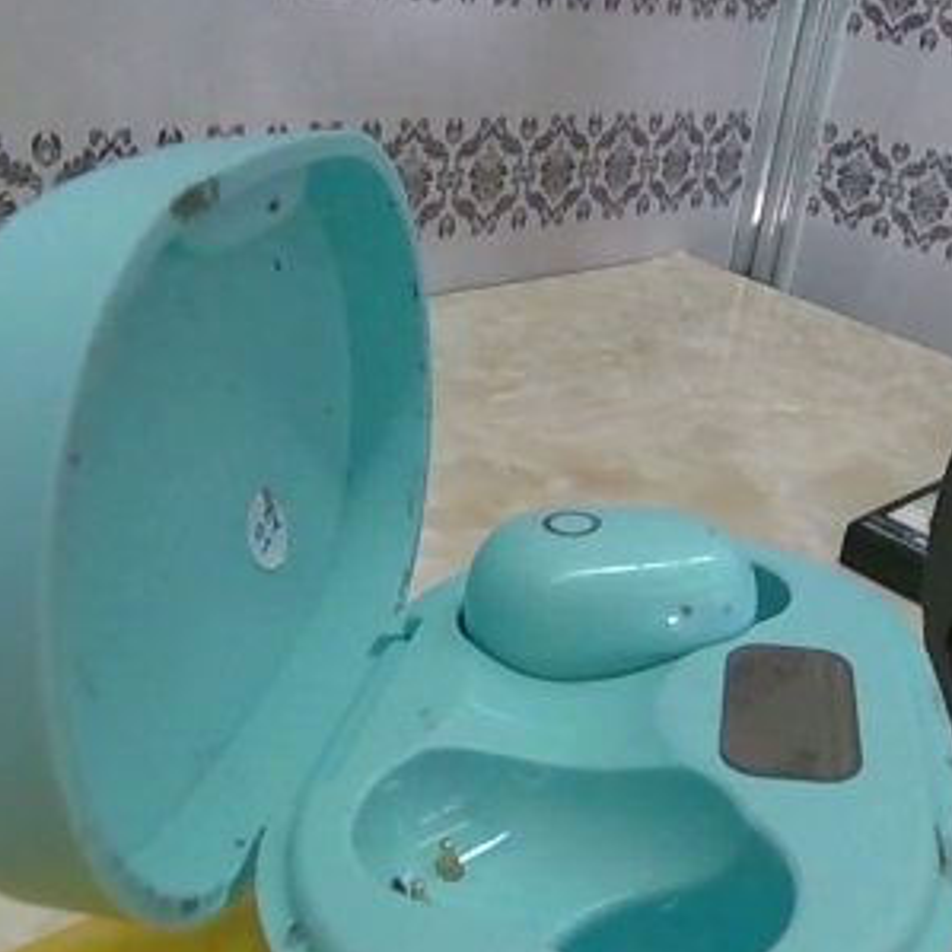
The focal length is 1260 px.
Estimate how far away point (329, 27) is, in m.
0.627
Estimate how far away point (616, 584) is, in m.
0.085
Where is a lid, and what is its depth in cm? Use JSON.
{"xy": [163, 466], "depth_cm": 7.4}
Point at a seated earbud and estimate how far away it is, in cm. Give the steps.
Pixel: (581, 593)
Endpoints: (467, 601), (757, 585)
Apparent span = sqrt((757 - 467)**2 + (601 - 585)**2) = 290 px
Real span ~ 2.1 cm
Depth = focal length * real span / apparent span = 1260 * 2.1 / 290 = 9.1 cm
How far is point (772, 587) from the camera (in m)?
0.096
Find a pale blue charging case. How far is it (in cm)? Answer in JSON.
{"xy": [596, 832], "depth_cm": 7.4}
